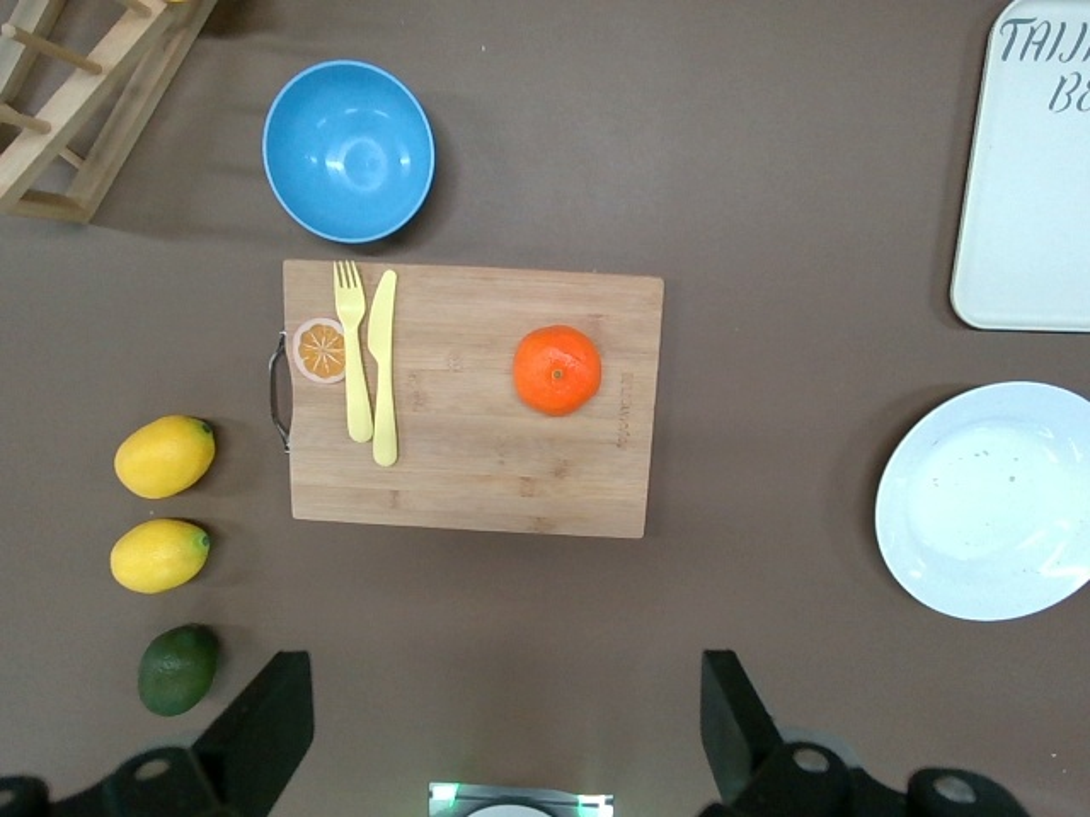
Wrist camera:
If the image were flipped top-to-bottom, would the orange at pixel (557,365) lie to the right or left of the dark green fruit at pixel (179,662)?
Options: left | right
right
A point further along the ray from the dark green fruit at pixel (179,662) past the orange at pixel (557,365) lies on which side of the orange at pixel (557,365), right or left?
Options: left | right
right
